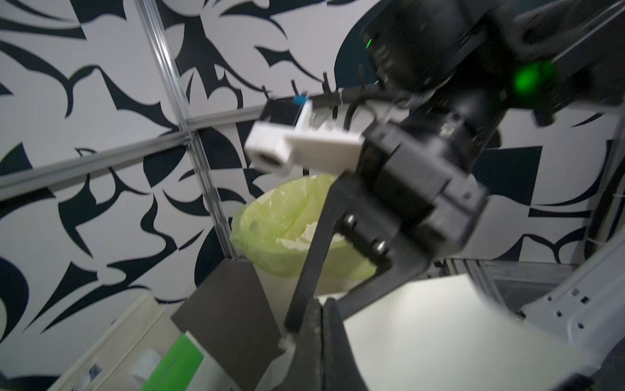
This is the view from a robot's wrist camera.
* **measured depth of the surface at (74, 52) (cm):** 43.9
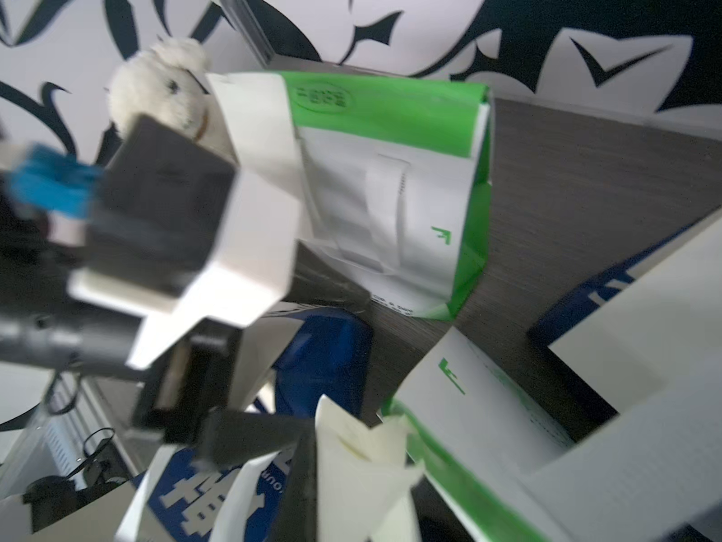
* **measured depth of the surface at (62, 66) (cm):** 40.7
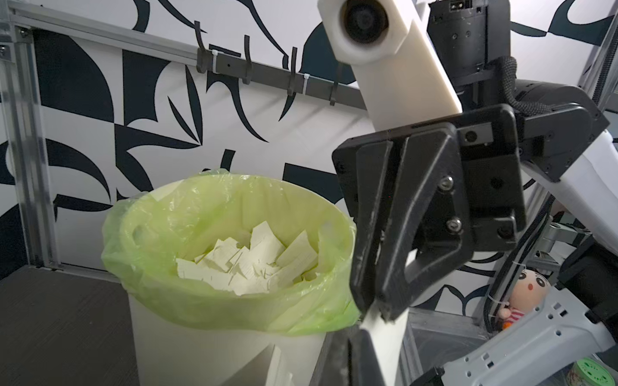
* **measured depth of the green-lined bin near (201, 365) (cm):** 29.6
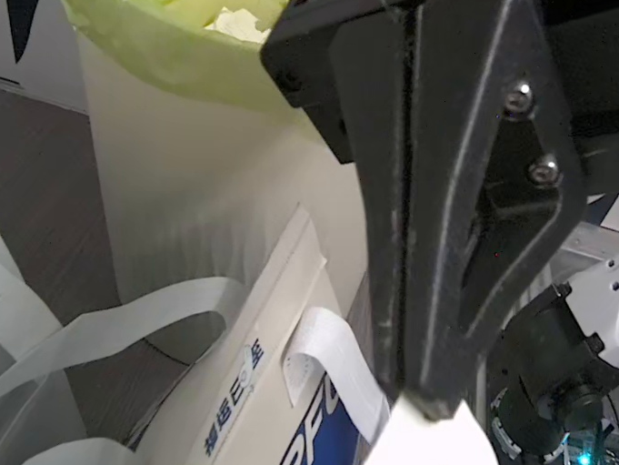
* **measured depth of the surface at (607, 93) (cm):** 14.1
